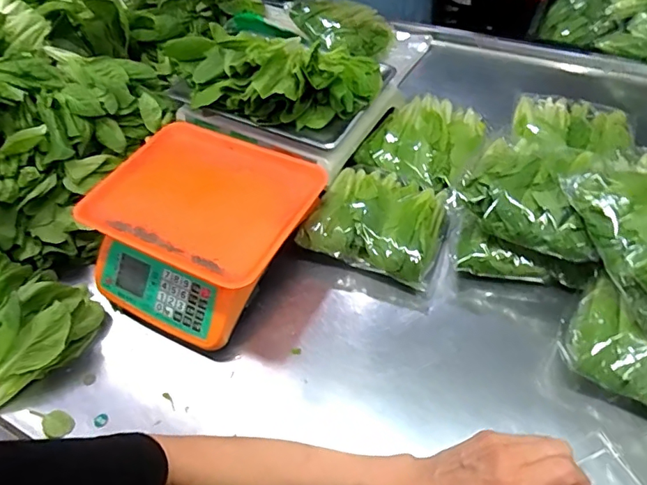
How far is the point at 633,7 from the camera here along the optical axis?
93.3 cm

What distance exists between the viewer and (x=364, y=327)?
2.160 feet

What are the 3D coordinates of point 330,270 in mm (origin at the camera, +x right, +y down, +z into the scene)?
(10, 41, 716)

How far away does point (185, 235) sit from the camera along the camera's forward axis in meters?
0.645

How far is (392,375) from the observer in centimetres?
61.5

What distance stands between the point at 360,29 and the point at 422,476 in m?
0.884

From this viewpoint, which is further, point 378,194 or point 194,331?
point 378,194

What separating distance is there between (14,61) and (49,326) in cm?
46.0

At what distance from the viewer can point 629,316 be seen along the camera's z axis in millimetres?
553

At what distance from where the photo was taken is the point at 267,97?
0.730 metres

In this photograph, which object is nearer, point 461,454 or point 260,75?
point 461,454

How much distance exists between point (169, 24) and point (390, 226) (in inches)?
28.02

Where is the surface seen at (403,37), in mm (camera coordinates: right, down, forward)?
(178, -456, 1064)

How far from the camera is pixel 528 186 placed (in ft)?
2.054

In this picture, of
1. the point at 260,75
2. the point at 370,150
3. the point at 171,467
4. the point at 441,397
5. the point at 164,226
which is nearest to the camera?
the point at 171,467

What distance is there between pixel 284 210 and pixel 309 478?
0.365 metres

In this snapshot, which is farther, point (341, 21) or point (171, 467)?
point (341, 21)

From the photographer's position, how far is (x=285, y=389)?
1.984ft

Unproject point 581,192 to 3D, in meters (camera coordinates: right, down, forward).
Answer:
(0.308, -0.060, 0.571)

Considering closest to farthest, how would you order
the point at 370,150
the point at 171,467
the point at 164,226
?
the point at 171,467 < the point at 164,226 < the point at 370,150

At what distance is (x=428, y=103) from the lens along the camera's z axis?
34.48 inches

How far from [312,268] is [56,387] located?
380 mm

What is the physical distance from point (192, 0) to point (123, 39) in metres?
0.308
